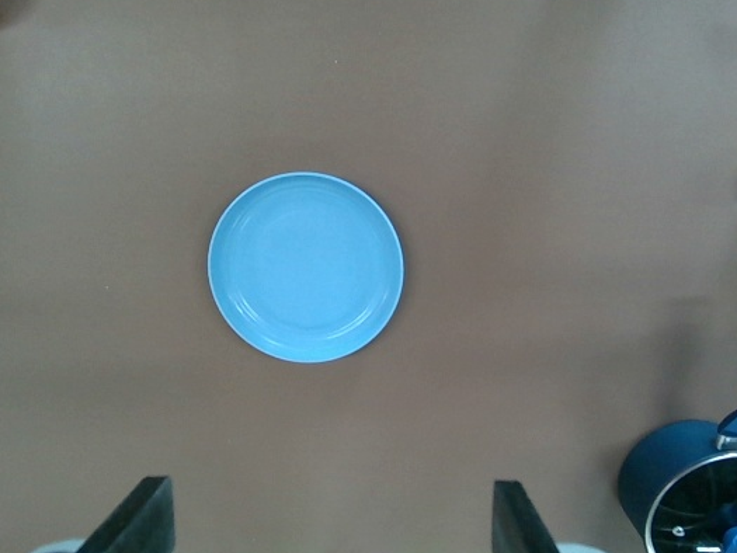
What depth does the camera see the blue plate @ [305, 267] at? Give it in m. That's 0.569 m.
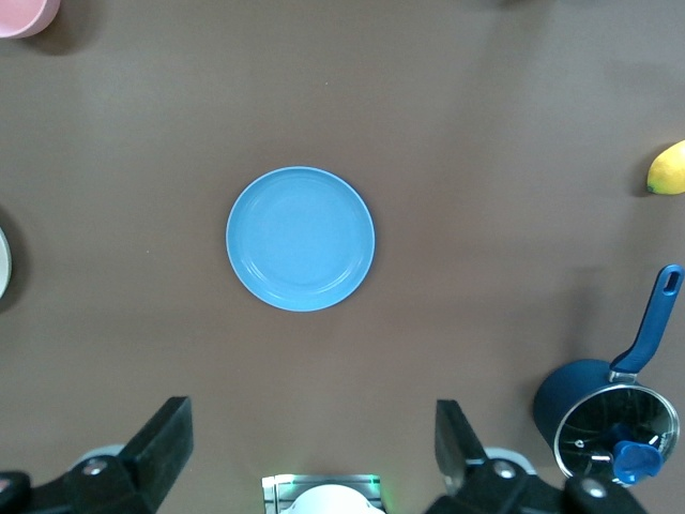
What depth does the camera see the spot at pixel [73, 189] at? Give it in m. That's 0.557 m.
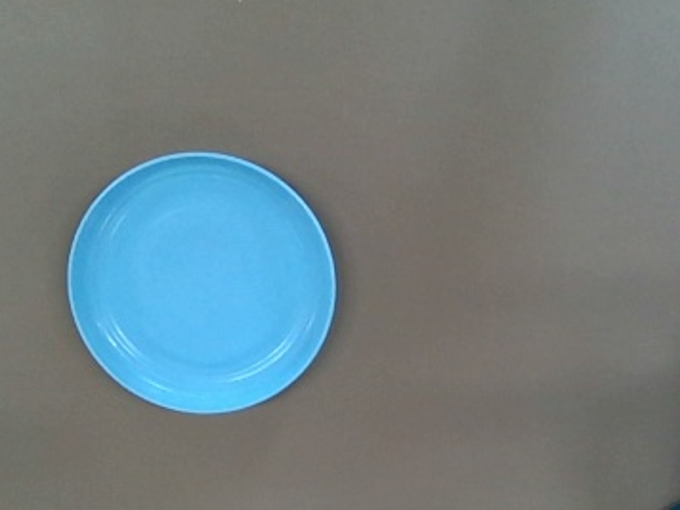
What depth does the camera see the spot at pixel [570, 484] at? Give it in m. That's 0.615 m.
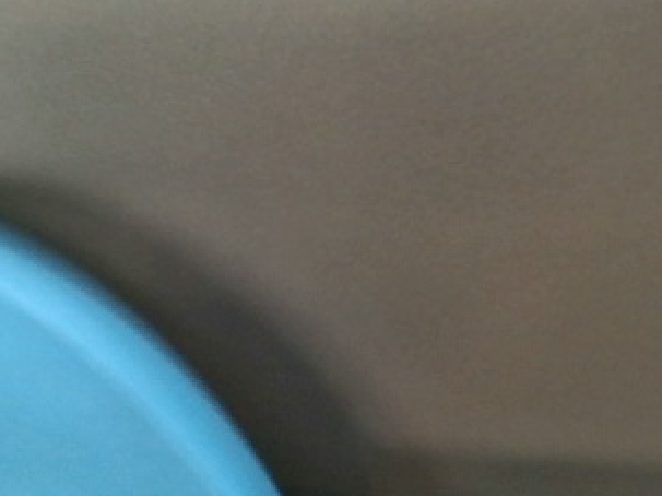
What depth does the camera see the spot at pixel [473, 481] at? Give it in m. That's 0.150 m.
